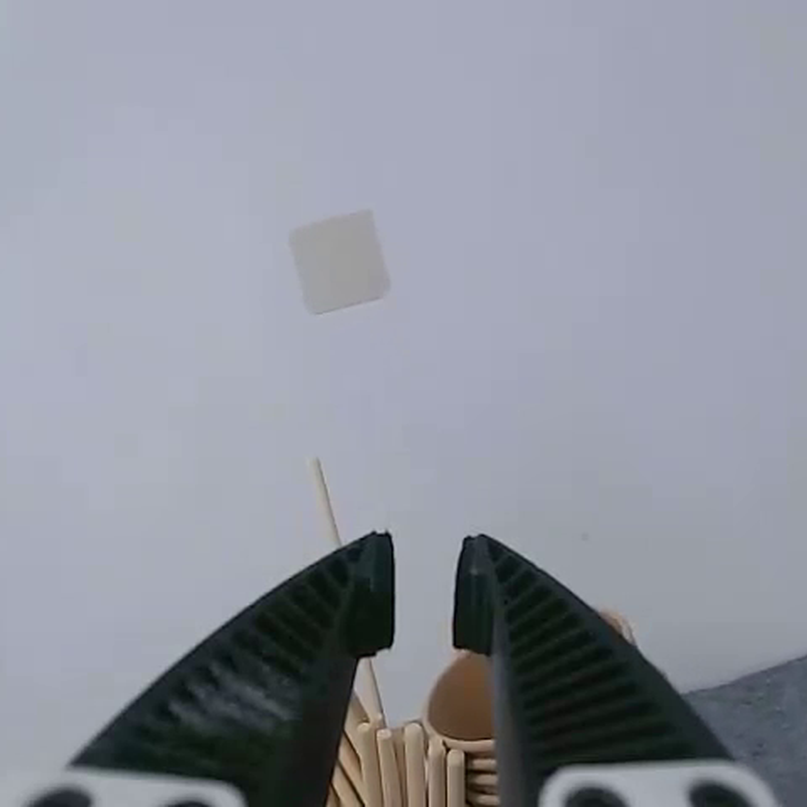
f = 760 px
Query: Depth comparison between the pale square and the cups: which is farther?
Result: pale square
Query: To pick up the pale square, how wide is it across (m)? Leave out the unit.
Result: 0.06
